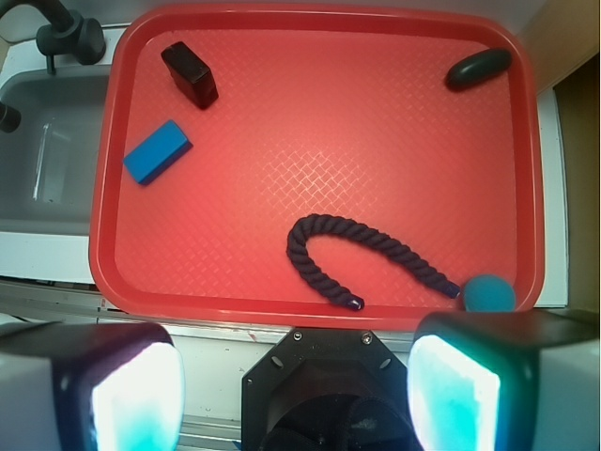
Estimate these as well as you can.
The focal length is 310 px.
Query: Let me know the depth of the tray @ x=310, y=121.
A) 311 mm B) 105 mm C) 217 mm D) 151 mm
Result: A) 311 mm
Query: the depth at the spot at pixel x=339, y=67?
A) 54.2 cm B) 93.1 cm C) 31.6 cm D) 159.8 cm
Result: C) 31.6 cm
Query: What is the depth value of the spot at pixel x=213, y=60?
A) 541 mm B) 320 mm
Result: B) 320 mm
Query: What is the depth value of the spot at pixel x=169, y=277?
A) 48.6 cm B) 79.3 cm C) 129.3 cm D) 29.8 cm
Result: D) 29.8 cm
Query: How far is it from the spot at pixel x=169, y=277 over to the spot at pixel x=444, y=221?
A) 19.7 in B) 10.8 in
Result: B) 10.8 in
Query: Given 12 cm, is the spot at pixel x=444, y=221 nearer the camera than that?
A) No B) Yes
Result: A) No
